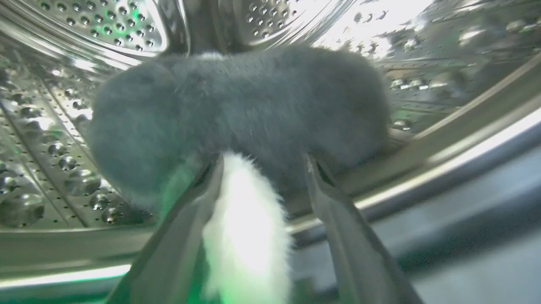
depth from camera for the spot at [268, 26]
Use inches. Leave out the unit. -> 13.2
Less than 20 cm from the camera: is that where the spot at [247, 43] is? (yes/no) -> No
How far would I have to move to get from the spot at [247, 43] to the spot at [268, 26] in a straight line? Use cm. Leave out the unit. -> 4.3
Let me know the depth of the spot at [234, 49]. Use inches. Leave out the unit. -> 13.7
